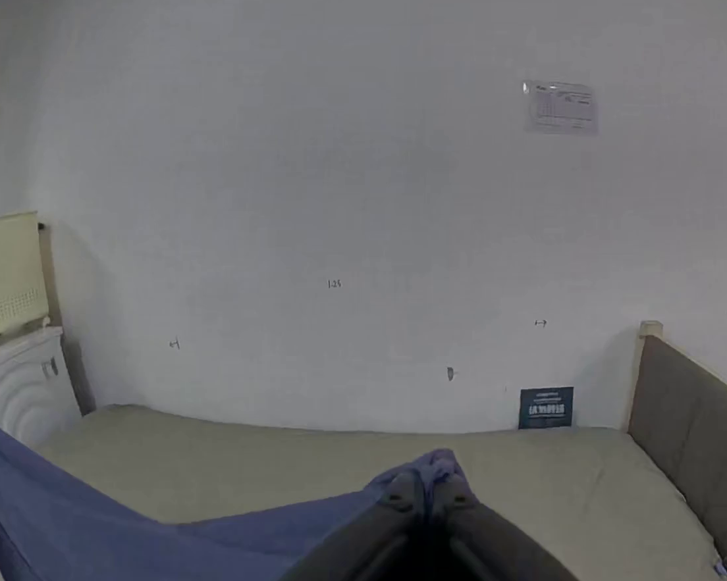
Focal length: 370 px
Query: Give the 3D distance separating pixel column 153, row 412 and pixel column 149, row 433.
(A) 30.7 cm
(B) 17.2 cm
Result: (B) 17.2 cm
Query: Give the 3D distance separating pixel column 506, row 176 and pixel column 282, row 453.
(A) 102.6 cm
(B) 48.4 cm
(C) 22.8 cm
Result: (A) 102.6 cm
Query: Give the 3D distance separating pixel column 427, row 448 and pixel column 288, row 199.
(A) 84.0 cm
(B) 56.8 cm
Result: (A) 84.0 cm
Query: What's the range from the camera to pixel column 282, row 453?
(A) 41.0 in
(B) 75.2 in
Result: (A) 41.0 in
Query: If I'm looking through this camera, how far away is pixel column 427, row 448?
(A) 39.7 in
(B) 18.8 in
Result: (A) 39.7 in
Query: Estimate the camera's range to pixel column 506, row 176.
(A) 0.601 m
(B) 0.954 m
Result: (B) 0.954 m
